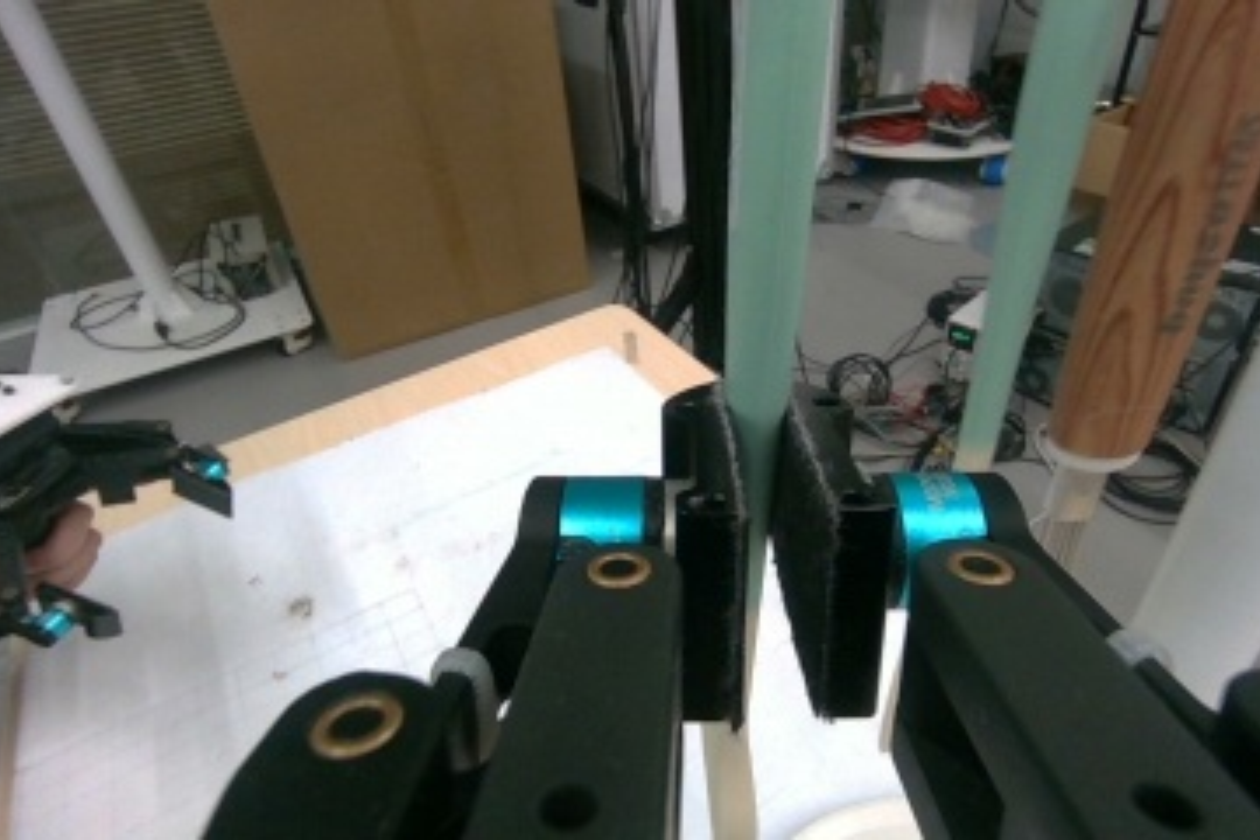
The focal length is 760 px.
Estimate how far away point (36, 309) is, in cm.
231.0
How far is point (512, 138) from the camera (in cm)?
192.8
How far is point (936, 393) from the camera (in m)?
1.71
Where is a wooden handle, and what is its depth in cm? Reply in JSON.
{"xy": [1230, 57], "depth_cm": 11.5}
